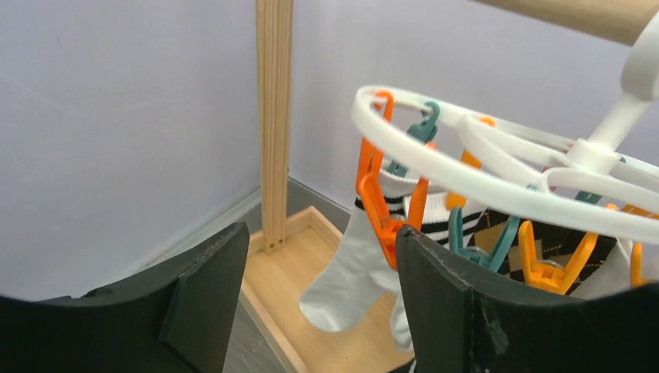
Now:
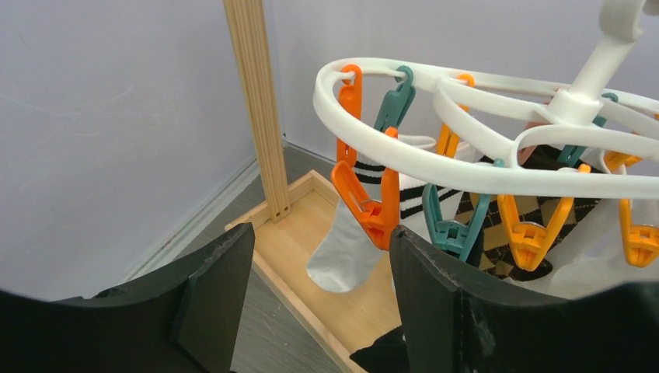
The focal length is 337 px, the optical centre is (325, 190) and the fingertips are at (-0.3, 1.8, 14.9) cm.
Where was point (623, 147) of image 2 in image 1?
[637, 200]
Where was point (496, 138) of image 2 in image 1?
[525, 171]
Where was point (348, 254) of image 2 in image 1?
[345, 290]
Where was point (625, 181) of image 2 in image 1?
[650, 225]
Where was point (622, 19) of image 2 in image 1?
[644, 77]
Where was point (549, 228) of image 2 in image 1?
[568, 269]
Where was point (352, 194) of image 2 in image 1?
[375, 210]
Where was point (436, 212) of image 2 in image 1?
[458, 238]
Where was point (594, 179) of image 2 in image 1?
[621, 219]
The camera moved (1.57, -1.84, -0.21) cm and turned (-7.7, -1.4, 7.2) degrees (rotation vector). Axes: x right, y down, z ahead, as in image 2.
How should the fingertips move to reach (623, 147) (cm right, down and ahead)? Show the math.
In image 1: (637, 200)
Lens distortion: small
With the camera's turn undone = (637, 200) rotated by (7.7, 1.4, -7.2) degrees = (653, 113)
Disparity in y = 113 - 147 = -34 px
Pixels from centre = 113 - 190 = -77 px
Depth = (focal length · move down - pixels from centre · move ahead) / disparity = (337 · (-1.84) - (-77) · (-0.21)) / (-34) = (-620.08 - 16.17) / (-34) = -636.25 / (-34) = 18.7 cm
Right of the camera ≈ 16.8 cm
Down from the camera ≈ -2.4 cm
From the fingertips = (right, down, depth) - fingertips = (16.8, -2.4, 18.7) - (-0.3, 1.8, 14.9) = (17.1, -4.2, 3.8) cm
Would the fingertips close on that exact spot? no
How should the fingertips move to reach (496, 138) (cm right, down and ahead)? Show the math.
In image 1: (525, 171)
Lens distortion: small
With the camera's turn undone = (525, 171) rotated by (7.7, 1.4, -7.2) degrees = (534, 98)
Disparity in y = 98 - 138 = -40 px
Pixels from centre = 98 - 190 = -92 px
Depth = (focal length · move down - pixels from centre · move ahead) / disparity = (337 · (-1.84) - (-92) · (-0.21)) / (-40) = (-620.08 - 19.32) / (-40) = -639.4 / (-40) = 16.0 cm
Right of the camera = (x - centre x) · depth / focal length = (496 - 325) · 16.0 / 337 = 8.1 cm
Down from the camera = (y - centre y) · depth / focal length = (138 - 190) · 16.0 / 337 = -2.5 cm
From the fingertips = (right, down, depth) - fingertips = (8.1, -2.5, 16.0) - (-0.3, 1.8, 14.9) = (8.4, -4.3, 1.1) cm
Would the fingertips close on that exact spot? no
